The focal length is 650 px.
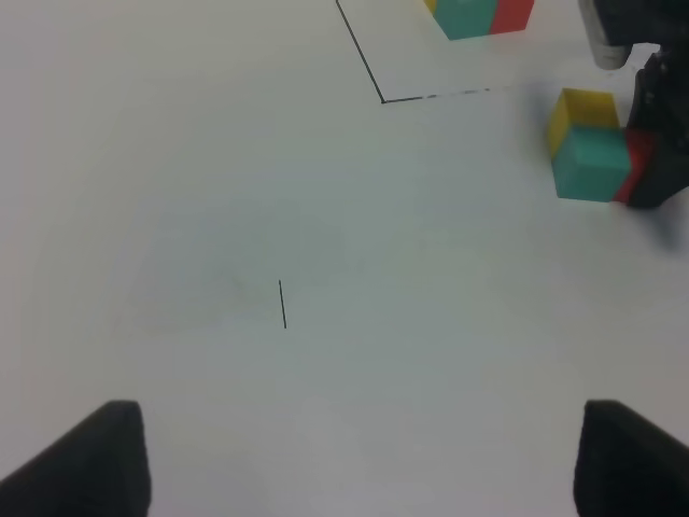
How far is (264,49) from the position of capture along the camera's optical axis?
566 mm

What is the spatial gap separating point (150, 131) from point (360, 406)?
0.268m

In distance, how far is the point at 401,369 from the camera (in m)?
0.397

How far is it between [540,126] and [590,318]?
7.13 inches

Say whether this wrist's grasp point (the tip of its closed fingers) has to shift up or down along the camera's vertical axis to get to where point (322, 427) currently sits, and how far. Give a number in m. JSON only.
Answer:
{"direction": "down", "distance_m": 0.063}

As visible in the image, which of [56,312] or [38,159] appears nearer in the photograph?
[56,312]

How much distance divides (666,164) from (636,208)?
0.057 m

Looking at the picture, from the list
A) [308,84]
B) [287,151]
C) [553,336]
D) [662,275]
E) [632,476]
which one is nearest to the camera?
[632,476]

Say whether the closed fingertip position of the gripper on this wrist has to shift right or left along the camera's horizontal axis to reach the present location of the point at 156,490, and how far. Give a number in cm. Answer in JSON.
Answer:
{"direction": "left", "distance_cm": 3.3}

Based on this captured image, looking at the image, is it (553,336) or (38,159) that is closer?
(553,336)

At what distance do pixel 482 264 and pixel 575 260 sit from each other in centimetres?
6.6

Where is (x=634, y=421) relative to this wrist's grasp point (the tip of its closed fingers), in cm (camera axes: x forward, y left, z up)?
(-1.9, -4.2, 0.5)

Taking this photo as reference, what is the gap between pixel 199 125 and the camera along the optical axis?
506 millimetres

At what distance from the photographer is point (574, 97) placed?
49.7 centimetres

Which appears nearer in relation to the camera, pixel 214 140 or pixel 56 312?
pixel 56 312

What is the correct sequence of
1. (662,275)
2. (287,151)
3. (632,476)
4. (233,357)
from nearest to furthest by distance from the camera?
(632,476)
(233,357)
(662,275)
(287,151)

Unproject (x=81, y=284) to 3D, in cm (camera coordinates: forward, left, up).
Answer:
(41.5, 17.0, -1.4)

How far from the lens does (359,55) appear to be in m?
0.571

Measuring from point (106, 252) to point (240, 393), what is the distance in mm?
137

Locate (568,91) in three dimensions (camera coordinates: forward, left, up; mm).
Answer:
(501, -166, 131)

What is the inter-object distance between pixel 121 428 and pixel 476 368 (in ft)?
1.057

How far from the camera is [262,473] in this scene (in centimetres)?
35.4

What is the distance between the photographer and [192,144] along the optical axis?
0.493 m

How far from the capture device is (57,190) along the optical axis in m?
0.458

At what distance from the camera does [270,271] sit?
16.99 inches

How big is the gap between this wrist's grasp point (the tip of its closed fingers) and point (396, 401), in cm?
26.7

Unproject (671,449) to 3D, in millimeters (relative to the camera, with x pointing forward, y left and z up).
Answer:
(96, -47, -27)
